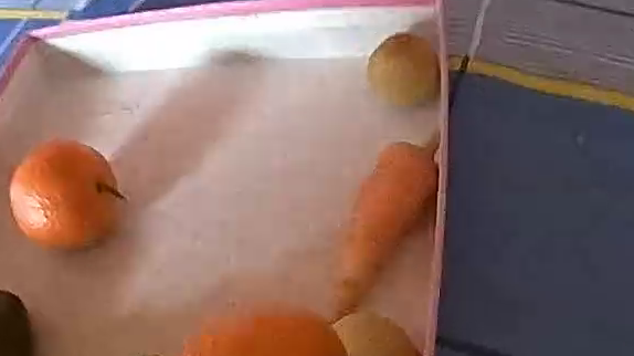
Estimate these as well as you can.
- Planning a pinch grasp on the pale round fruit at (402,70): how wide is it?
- 0.026 m
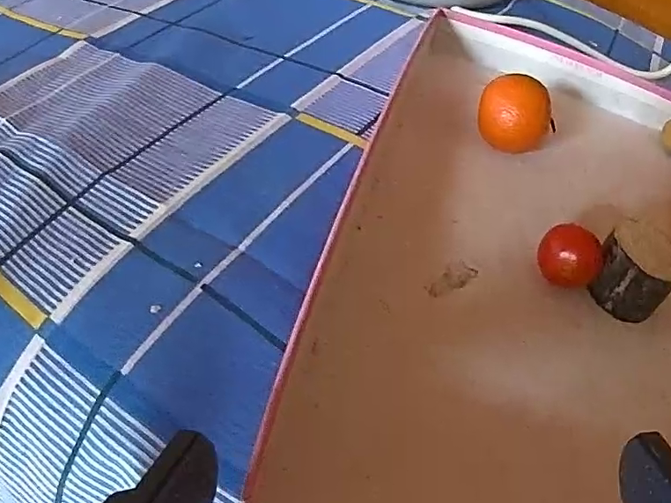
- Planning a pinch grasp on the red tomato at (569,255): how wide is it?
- 0.025 m
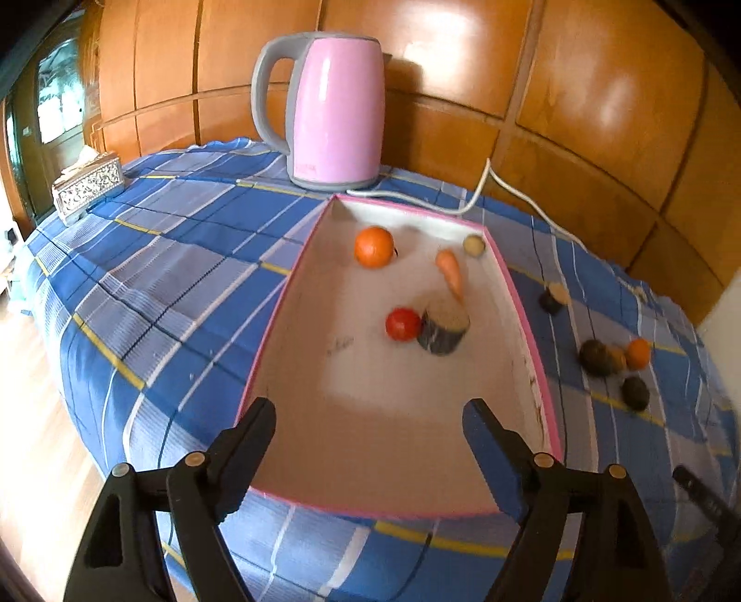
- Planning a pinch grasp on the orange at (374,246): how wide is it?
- 0.036 m
